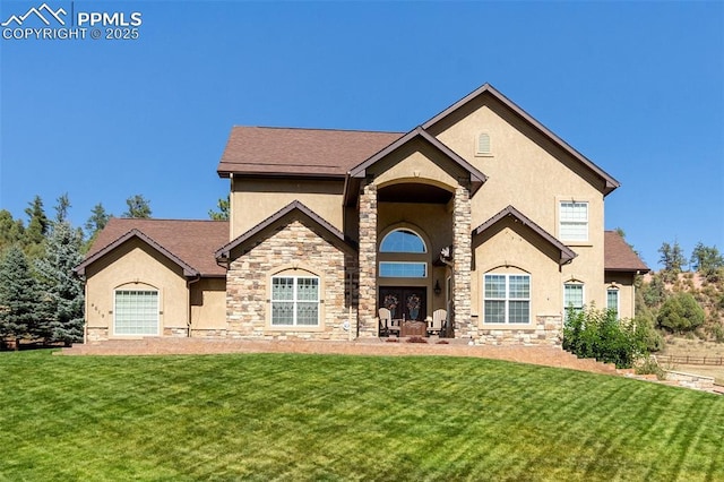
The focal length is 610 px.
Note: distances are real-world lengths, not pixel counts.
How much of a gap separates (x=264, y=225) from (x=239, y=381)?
26.4 feet

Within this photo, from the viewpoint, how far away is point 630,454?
10.5 meters

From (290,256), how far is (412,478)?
12740mm

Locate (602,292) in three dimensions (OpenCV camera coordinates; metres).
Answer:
(9.41, 2.02, 23.88)

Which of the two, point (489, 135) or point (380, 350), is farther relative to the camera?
point (489, 135)

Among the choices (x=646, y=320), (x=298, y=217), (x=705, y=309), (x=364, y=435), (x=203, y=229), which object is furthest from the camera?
(x=705, y=309)

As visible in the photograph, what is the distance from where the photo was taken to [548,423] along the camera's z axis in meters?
11.6

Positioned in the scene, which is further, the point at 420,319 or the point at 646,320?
the point at 646,320

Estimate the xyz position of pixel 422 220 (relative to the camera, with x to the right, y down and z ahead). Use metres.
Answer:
(2.32, -0.80, 23.34)

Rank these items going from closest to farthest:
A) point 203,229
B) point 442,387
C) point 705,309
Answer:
1. point 442,387
2. point 203,229
3. point 705,309

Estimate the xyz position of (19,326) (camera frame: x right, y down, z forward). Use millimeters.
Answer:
(-17387, 4340, 30984)

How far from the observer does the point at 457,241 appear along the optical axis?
2044 centimetres

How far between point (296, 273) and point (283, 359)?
5362 mm

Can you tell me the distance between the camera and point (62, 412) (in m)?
11.5

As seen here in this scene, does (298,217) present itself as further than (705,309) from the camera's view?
No

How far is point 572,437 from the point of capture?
1104 cm

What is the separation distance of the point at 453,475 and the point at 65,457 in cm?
596

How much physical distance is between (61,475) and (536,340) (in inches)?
643

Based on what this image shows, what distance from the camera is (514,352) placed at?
1786cm

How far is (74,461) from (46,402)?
3474 millimetres

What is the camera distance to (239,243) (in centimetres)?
2059

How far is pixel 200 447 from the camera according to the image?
9938mm

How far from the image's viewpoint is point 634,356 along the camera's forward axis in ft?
67.7
